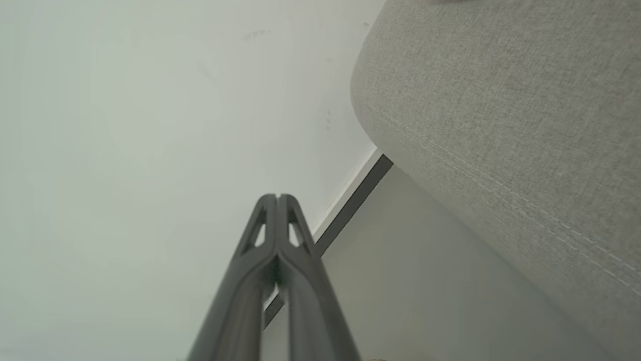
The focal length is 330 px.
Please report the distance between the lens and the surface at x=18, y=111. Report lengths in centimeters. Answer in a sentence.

The z-distance from the camera to the surface at x=18, y=111 is 52.6 cm.

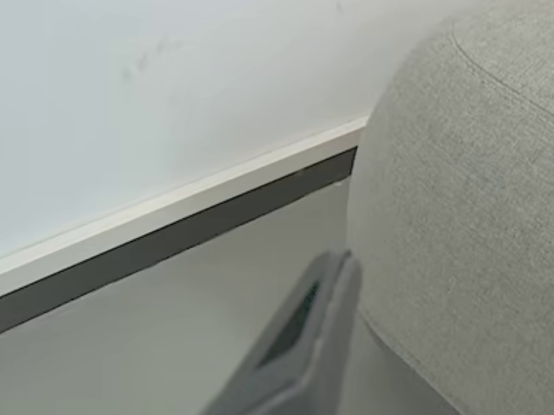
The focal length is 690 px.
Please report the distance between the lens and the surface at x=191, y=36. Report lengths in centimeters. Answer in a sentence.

The z-distance from the camera to the surface at x=191, y=36 is 58.8 cm.

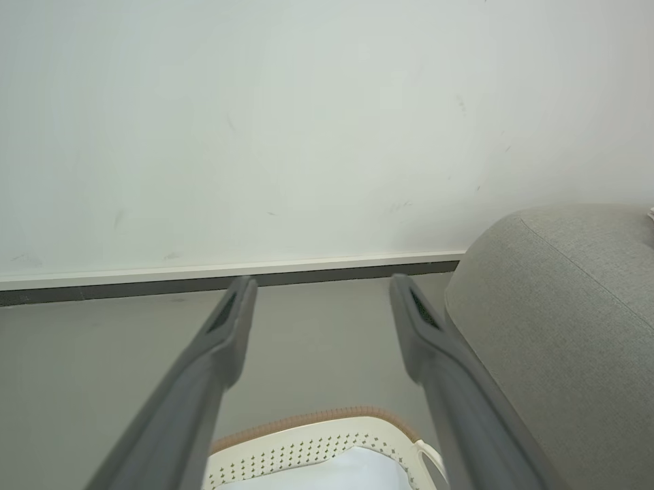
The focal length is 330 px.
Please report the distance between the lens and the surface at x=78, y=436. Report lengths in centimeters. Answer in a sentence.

The z-distance from the camera to the surface at x=78, y=436 is 47.0 cm.

